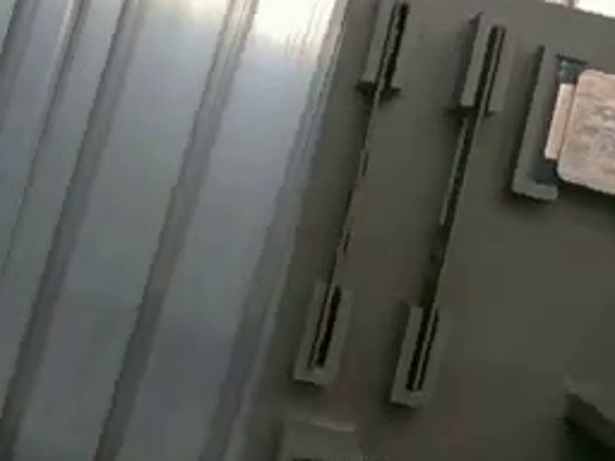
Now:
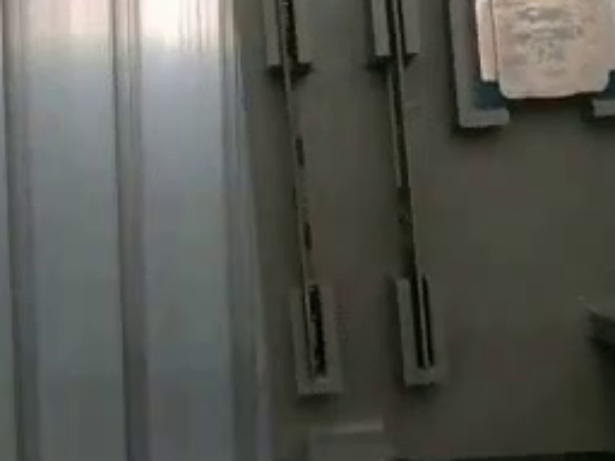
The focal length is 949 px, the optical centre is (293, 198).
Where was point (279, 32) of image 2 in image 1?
[383, 54]
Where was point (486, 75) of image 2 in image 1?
[549, 152]
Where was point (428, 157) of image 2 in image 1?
[475, 207]
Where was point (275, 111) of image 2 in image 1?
[354, 122]
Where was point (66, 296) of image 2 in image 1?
[111, 223]
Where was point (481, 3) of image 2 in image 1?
[565, 88]
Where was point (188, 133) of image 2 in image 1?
[268, 115]
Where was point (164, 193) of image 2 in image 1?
[229, 161]
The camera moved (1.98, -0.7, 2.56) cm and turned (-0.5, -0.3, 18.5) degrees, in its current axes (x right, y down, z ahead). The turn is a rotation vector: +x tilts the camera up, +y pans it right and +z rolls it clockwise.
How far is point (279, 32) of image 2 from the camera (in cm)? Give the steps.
In image 1: (383, 54)
Lens distortion: small
With the camera's turn undone = (383, 54) rotated by (0.5, 0.3, -18.5) degrees = (336, 24)
Disparity in x = 336 − 279 = 57 px
Pixels from centre = 336 − 293 = 43 px
Depth = (focal length × move right − pixels from centre × move ahead) / disparity = (949 × 1.98 − 43 × 2.56) / 57 = (1879.02 − 110.08) / 57 = 1768.94 / 57 = 31.0 cm
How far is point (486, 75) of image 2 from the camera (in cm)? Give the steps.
In image 1: (549, 152)
Lens distortion: small
With the camera's turn undone = (549, 152) rotated by (0.5, 0.3, -18.5) degrees = (525, 64)
Disparity in x = 525 − 486 = 39 px
Pixels from centre = 525 − 293 = 232 px
Depth = (focal length × move right − pixels from centre × move ahead) / disparity = (949 × 1.98 − 232 × 2.56) / 39 = (1879.02 − 593.92) / 39 = 1285.1 / 39 = 33.0 cm
